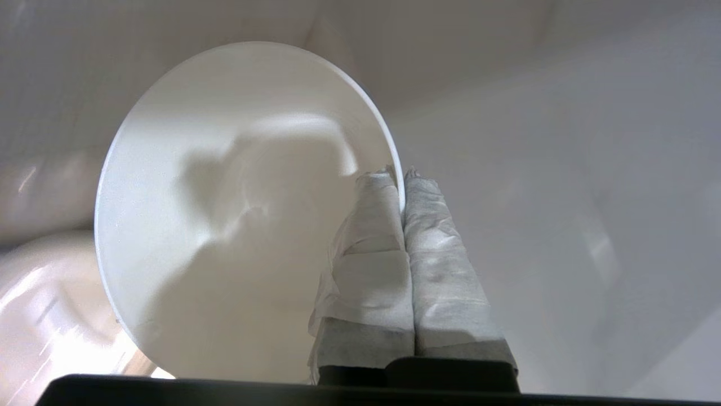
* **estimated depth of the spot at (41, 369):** 0.396 metres
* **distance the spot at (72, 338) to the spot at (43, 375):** 0.042 metres
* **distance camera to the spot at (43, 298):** 0.413 metres
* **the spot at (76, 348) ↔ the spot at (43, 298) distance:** 0.069 metres
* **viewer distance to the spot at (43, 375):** 0.394 metres
